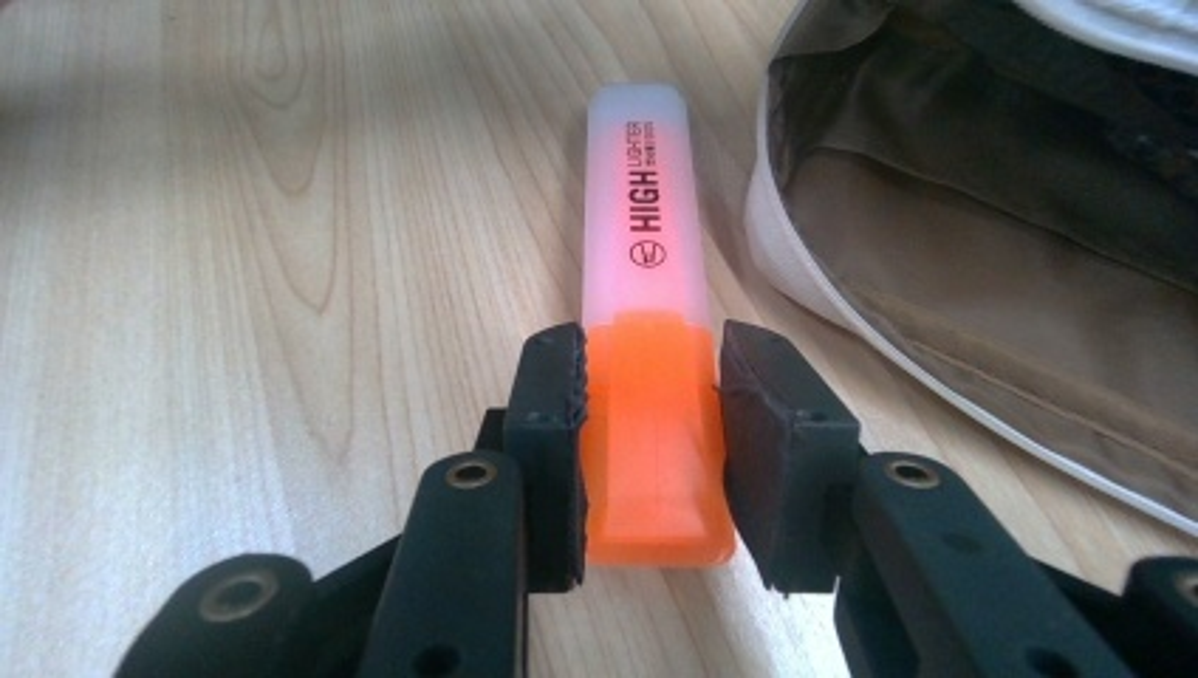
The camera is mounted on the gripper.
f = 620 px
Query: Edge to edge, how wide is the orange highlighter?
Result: 1.9 centimeters.
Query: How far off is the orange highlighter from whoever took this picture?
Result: 8.2 centimeters.
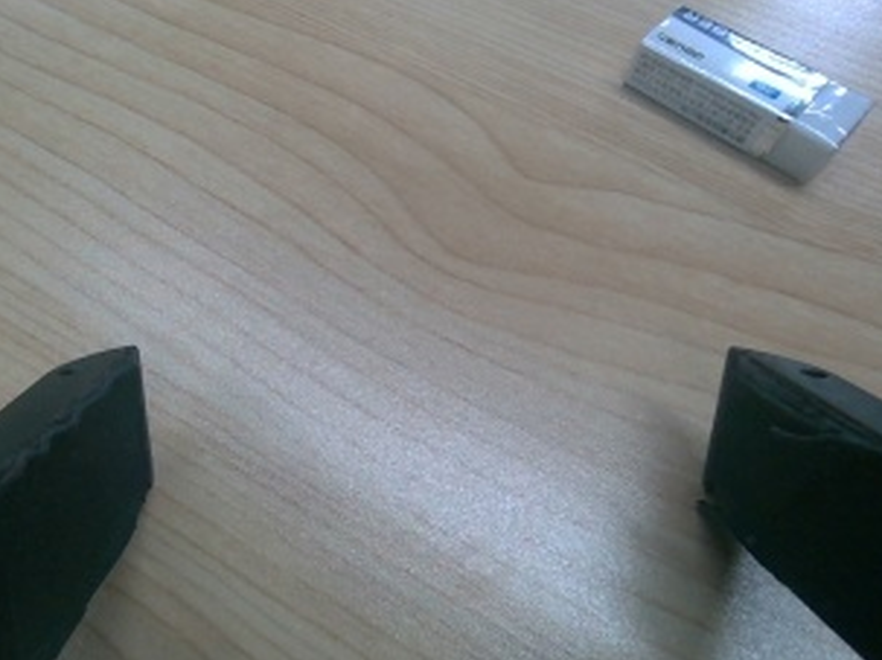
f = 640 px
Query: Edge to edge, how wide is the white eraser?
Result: 1.9 centimeters.
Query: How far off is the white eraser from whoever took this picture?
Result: 12.5 centimeters.
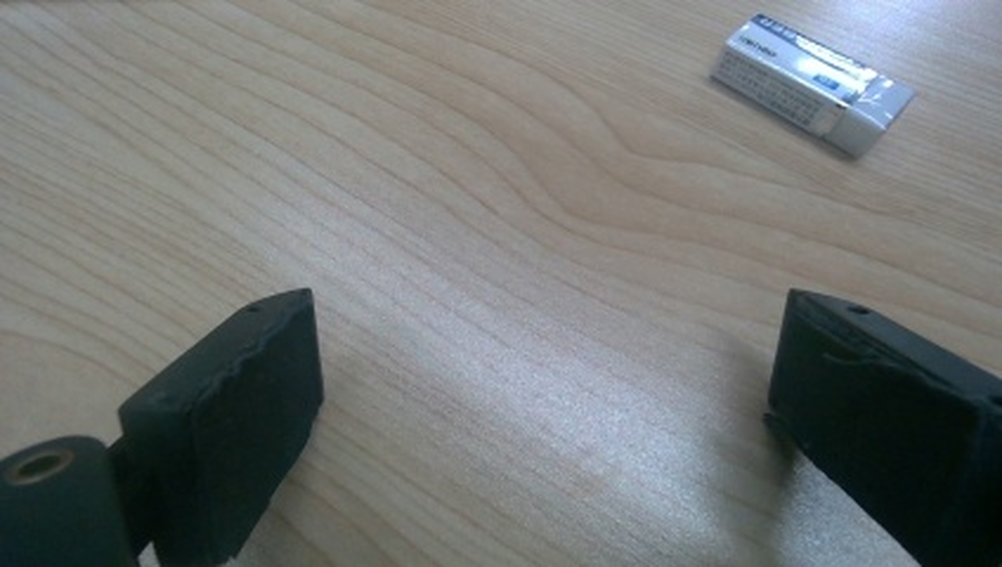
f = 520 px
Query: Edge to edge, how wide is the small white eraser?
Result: 1.9 centimeters.
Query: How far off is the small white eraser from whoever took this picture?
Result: 12.5 centimeters.
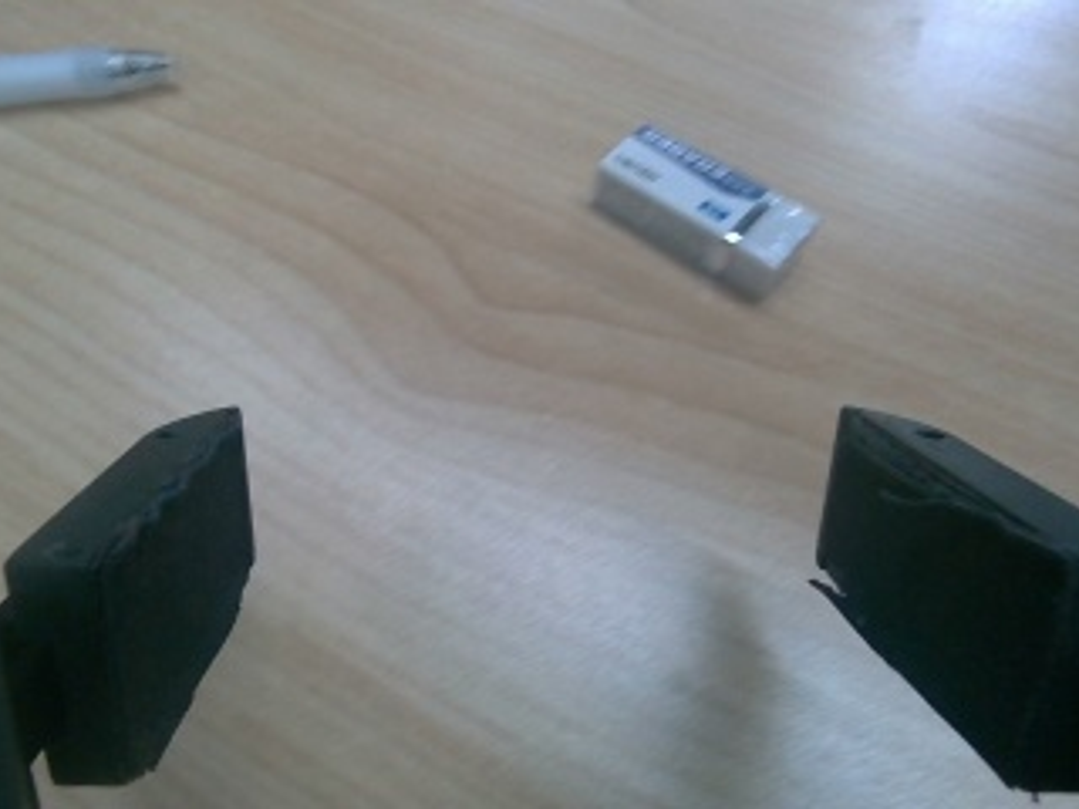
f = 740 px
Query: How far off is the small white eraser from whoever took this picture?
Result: 14.7 centimeters.
